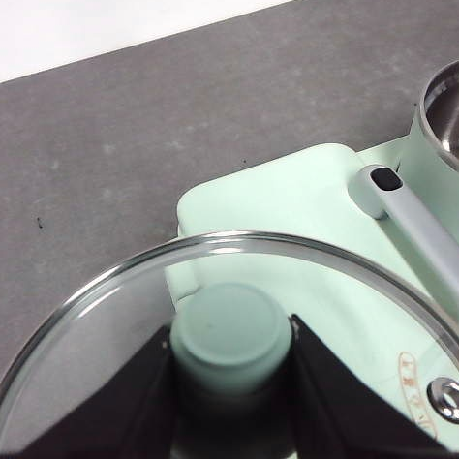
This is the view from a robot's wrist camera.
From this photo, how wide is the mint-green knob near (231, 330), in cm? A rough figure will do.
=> Approx. 3 cm
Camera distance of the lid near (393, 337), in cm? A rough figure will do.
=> Approx. 15 cm
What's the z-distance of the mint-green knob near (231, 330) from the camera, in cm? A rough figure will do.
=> Approx. 10 cm
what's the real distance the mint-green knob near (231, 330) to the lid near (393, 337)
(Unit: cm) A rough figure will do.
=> Approx. 8 cm
